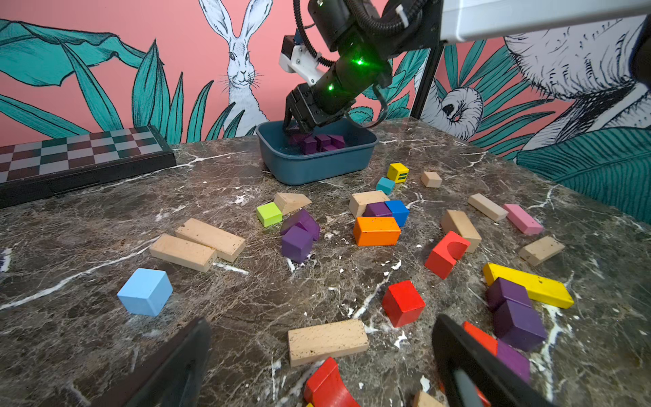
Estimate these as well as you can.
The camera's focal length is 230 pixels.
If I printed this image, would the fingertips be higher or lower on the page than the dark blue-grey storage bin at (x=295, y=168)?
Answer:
lower
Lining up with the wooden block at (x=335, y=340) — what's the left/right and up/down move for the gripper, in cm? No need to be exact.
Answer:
1 to the right and 12 down
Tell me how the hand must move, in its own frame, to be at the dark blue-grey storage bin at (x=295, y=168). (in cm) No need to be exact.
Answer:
4 to the left, 5 down and 32 forward
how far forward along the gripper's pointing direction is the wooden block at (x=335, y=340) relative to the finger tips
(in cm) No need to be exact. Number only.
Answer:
7
